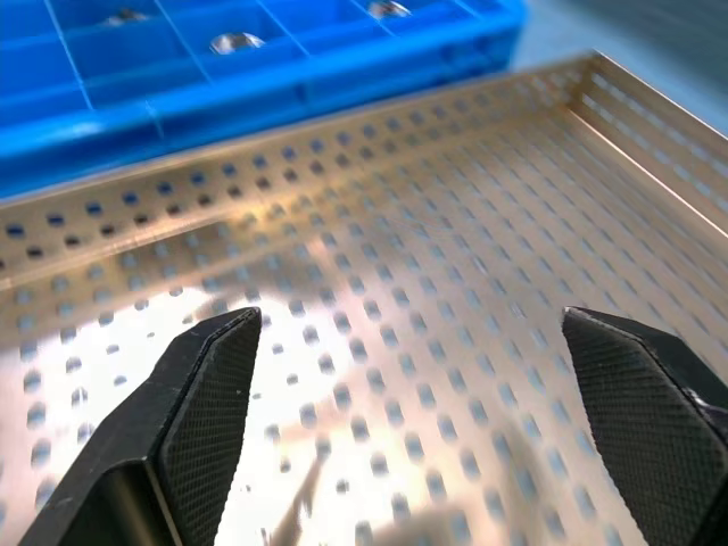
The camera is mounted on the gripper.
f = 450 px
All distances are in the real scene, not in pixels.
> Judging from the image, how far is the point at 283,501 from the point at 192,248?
12.0 cm
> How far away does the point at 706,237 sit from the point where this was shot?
24.1 cm
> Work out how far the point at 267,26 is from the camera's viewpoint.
27.9 cm
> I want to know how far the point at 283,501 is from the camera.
15.3 cm
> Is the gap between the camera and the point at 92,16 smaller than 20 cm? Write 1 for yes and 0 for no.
0
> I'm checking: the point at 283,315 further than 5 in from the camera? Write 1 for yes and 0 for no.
1
